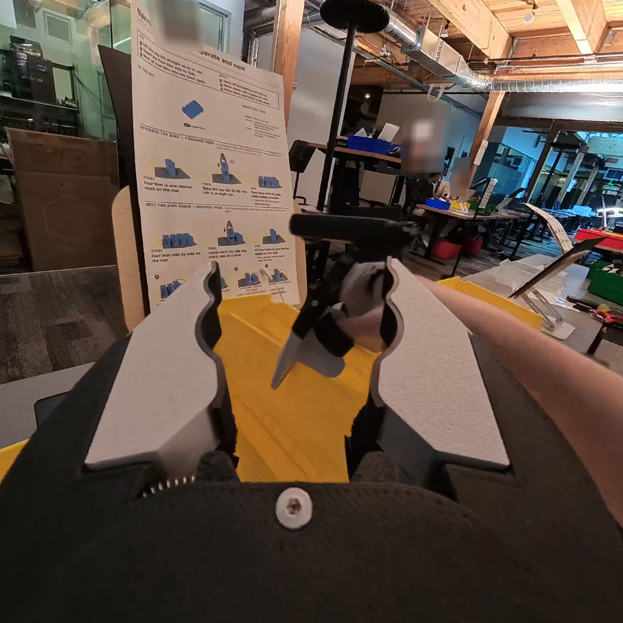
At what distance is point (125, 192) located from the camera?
0.410 meters

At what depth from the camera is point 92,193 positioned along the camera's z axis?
2.228 metres

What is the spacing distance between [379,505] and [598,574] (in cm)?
3.2

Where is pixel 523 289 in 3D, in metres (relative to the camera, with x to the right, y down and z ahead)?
(0.757, -0.090, 1.155)

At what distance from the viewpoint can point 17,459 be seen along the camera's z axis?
6.2cm

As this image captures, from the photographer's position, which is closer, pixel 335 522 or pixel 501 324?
pixel 335 522

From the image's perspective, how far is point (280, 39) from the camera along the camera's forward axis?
2.553 m

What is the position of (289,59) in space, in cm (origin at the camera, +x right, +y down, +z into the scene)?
(-20.3, -227.0, 265.0)

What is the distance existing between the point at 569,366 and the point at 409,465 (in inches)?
8.62

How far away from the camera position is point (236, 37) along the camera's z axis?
3.405 metres

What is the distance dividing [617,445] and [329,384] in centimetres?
19.4

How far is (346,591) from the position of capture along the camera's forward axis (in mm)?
45

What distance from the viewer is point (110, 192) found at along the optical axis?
230.1 centimetres

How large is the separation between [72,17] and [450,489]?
5.083m

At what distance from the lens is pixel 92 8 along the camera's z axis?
279.2cm

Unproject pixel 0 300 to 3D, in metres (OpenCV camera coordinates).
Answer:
(-1.899, -0.079, 1.875)

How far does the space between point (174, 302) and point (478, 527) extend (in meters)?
0.094

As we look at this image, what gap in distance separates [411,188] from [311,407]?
4769 millimetres

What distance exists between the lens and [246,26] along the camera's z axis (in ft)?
11.885

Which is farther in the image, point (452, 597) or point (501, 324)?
point (501, 324)
